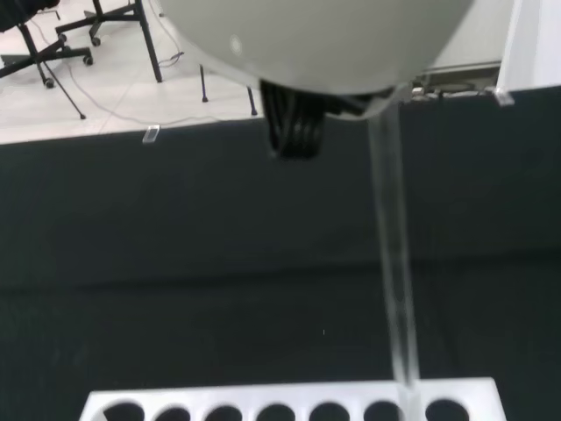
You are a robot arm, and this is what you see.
What depth would a depth sensor at the camera report for the spot at (541, 68)? No need to be exact. Tell me briefly.
Answer: Roughly 4 ft from the viewpoint.
Estimate the distance between the camera and the spot at (222, 89). No need to be exact. Tell me briefly.
Answer: The camera is 9 ft from the spot at (222, 89).
Estimate, in the real 3D scene, the distance from the spot at (399, 273) to the spot at (105, 77). No need to be exact. Tell me briefly.
Answer: They're about 10 ft apart.
Say which is more distant from the camera: the spot at (105, 77) or the spot at (399, 273). Tell me briefly.
Answer: That would be the spot at (105, 77).
